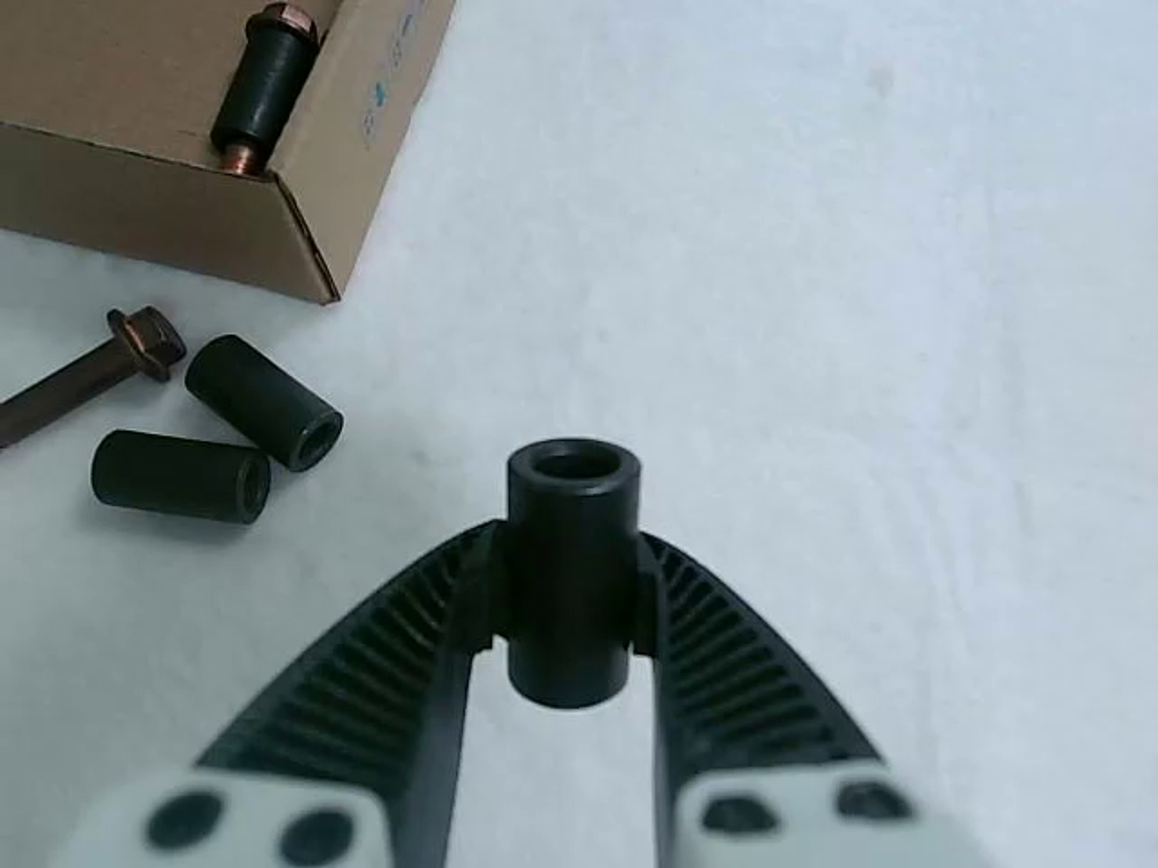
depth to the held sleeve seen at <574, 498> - 0.119 metres.
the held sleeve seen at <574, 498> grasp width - 0.020 metres.
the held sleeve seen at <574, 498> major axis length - 0.043 metres.
